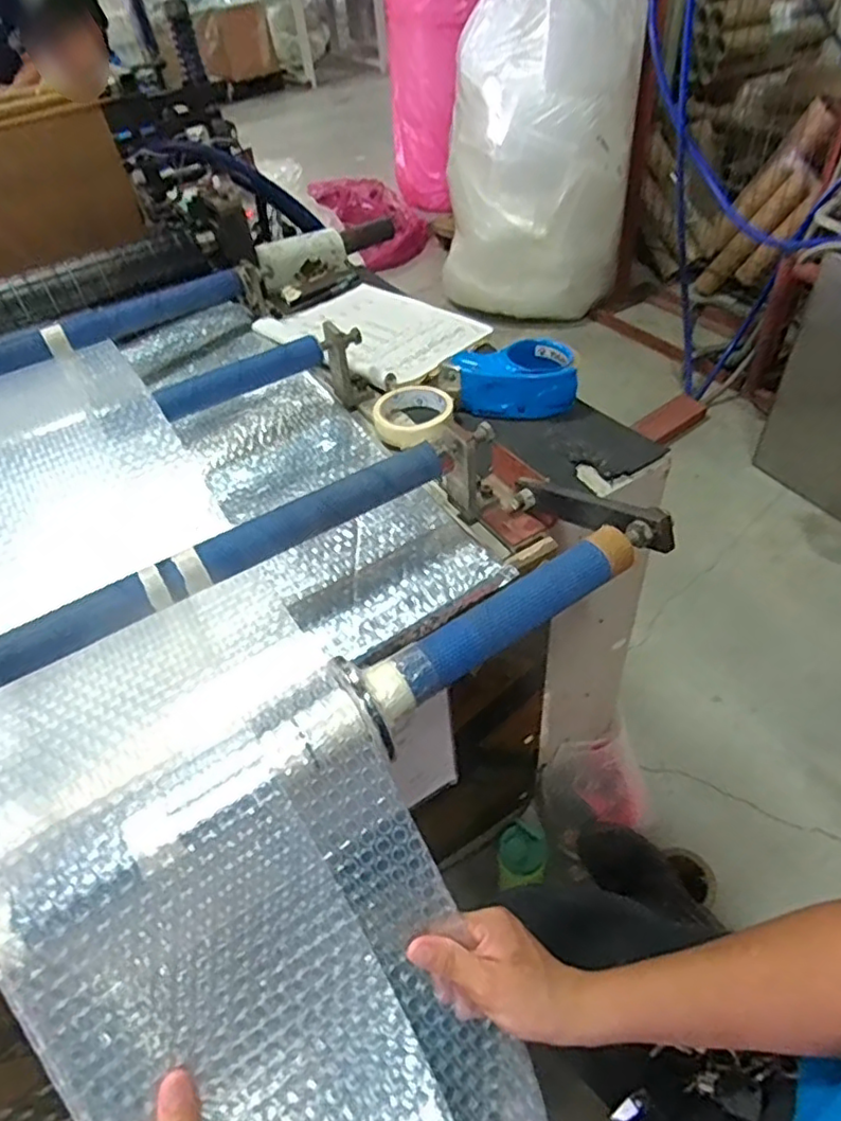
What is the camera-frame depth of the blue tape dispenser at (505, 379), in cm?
77.8
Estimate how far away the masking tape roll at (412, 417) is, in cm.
76.6
